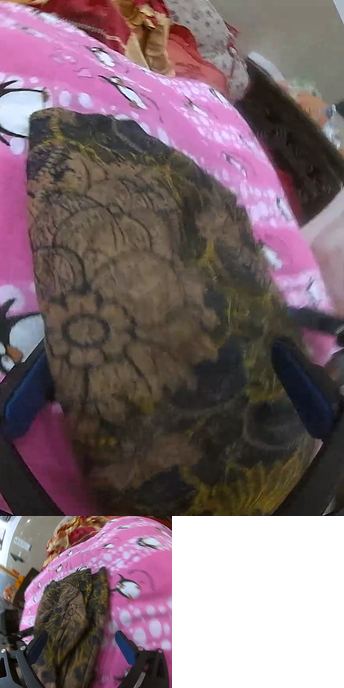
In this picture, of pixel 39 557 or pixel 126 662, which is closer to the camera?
pixel 126 662

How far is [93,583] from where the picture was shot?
16.0cm

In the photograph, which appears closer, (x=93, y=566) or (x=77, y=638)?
(x=77, y=638)

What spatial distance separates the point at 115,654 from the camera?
88 millimetres

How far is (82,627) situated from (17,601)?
224.3 centimetres

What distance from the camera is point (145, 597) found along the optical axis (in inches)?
3.45

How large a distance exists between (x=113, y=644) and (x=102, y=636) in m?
0.019

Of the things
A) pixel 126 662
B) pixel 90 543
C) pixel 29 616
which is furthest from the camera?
pixel 29 616

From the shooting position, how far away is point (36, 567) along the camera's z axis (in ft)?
4.908

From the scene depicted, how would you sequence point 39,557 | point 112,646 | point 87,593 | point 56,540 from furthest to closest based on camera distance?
point 39,557 → point 56,540 → point 87,593 → point 112,646

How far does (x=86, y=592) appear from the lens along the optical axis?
15.3 centimetres

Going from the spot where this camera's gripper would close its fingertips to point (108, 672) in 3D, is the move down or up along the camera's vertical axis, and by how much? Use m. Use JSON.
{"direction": "down", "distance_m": 0.049}

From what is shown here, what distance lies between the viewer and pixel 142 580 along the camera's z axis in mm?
96

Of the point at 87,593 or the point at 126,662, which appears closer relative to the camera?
the point at 126,662

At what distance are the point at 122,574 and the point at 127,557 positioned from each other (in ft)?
0.130

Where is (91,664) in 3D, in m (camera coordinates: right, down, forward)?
(0.008, 0.084, 0.087)

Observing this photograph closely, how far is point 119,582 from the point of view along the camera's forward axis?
0.129 m

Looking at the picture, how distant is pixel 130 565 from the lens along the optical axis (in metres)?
0.118

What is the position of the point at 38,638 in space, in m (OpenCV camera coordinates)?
(-0.053, 0.041, 0.074)

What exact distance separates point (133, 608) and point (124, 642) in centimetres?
4.9

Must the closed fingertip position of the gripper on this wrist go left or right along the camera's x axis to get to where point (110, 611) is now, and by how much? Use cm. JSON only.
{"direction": "right", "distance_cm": 4.4}

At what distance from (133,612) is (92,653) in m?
0.078

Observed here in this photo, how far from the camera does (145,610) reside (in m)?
0.084

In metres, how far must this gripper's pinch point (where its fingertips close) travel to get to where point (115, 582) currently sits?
0.098

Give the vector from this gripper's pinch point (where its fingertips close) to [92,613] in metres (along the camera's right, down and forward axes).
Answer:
(0.016, -0.027, 0.003)

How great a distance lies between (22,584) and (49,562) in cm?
139.0

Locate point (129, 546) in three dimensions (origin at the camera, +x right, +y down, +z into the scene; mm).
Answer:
(92, -117, 122)
